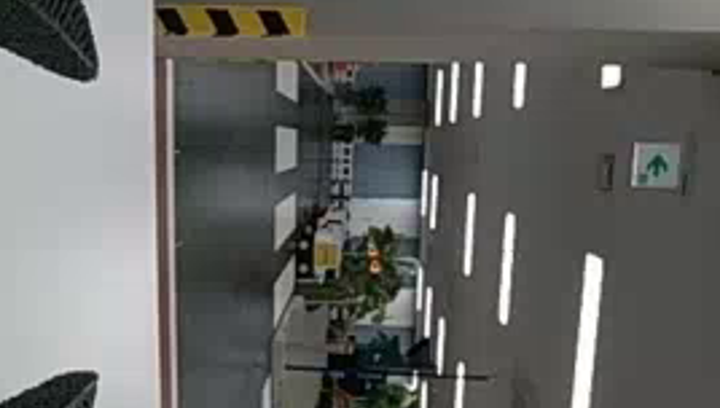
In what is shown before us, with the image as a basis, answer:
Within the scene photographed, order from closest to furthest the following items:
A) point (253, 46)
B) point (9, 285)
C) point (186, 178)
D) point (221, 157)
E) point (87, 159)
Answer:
point (9, 285) < point (87, 159) < point (253, 46) < point (186, 178) < point (221, 157)

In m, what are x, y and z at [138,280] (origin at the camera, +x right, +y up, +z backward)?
(-0.232, -0.080, -0.595)

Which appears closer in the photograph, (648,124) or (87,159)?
(87,159)

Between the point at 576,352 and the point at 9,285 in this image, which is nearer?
the point at 9,285

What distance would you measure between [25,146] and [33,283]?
98 millimetres

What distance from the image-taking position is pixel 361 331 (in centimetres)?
768.3

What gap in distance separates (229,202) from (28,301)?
4.07 metres

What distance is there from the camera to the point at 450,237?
287.65 inches

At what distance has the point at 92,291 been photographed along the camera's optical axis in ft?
1.62

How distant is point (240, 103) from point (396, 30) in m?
2.76

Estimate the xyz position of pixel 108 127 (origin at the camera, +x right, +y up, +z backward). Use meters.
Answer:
(-0.228, 0.070, -0.517)

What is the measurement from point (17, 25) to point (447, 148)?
7.30 metres

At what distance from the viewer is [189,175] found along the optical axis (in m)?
3.39

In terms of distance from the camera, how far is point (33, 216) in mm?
401

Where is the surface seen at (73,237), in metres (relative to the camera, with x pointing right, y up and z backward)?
(-0.233, -0.027, -0.459)

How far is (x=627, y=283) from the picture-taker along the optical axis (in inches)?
147.21

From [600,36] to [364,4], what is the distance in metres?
0.87

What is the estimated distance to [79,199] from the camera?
468mm

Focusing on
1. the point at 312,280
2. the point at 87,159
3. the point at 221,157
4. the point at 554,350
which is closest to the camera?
the point at 87,159

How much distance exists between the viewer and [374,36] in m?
2.17

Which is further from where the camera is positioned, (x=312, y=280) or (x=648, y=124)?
(x=312, y=280)

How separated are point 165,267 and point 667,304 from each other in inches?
107.80

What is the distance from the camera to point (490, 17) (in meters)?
2.11
